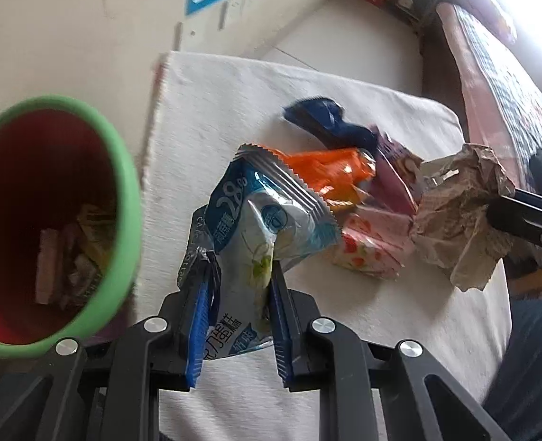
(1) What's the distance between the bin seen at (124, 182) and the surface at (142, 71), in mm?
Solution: about 369 mm
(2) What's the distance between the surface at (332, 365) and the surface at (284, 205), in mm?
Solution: about 62 mm
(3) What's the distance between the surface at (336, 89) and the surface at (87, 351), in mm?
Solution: about 420 mm
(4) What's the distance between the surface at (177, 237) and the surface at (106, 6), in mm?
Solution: about 329 mm
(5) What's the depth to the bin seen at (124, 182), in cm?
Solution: about 20.1 cm
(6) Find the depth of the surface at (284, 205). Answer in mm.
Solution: about 111 mm
